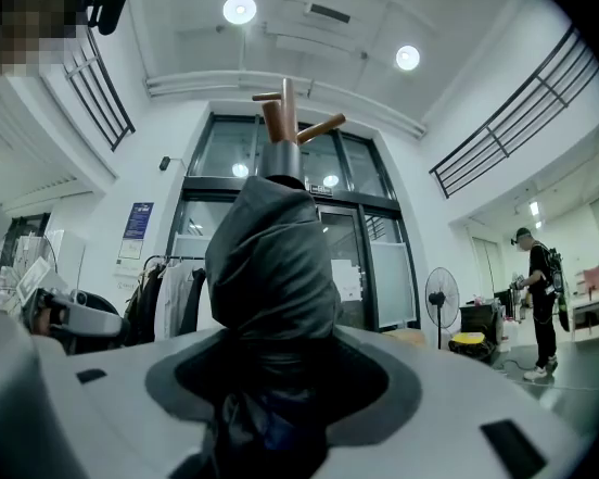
Query: how much farther is the point at (249, 143) compared to the point at (209, 316)
Round it.
Result: Close to 5 feet.
Query: Guess how far the point at (219, 215) is from the lens. Round it.
Result: Estimated at 6 feet.
Query: What distance separates the point at (416, 269) from the camera? Round it.
Result: It's about 8 feet away.
Query: please estimate depth for the point at (422, 266)
Round it.
Result: About 7 feet from the camera.
Query: At what distance from the camera does the point at (331, 165) appear? Round it.
Result: About 9 feet.
Query: If I'm looking through this camera, how far away is the point at (138, 175)? Round it.
Result: Estimated at 5 feet.
